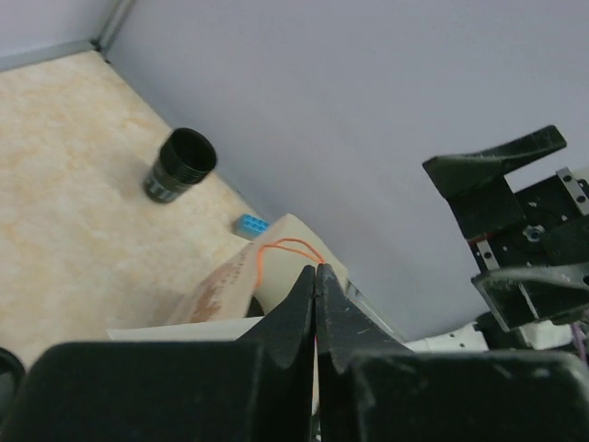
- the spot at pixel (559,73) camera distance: 61 cm
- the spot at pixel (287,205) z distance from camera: 93 cm
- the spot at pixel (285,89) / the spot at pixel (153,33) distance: 30 cm
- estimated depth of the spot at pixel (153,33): 82 cm
